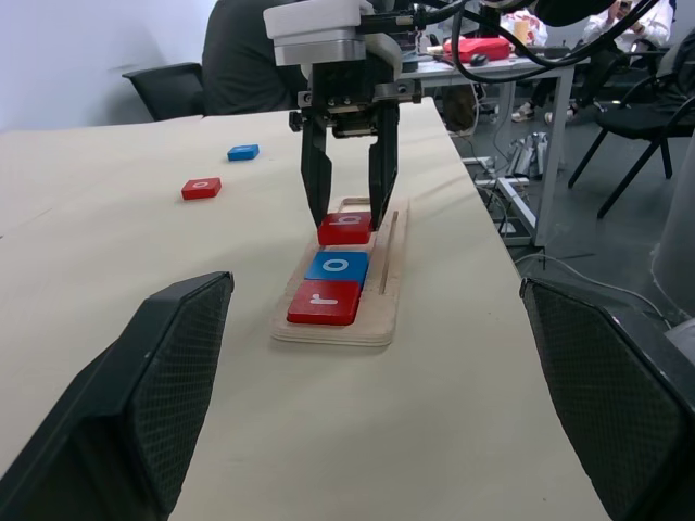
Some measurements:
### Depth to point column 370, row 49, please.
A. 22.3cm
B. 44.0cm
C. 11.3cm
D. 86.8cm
A

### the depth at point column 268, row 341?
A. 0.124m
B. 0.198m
B

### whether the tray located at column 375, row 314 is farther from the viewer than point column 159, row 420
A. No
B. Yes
B

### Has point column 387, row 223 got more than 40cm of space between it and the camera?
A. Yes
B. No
B

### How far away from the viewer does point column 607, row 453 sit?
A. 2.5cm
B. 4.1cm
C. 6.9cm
C

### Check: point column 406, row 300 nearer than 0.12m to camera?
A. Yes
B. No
B

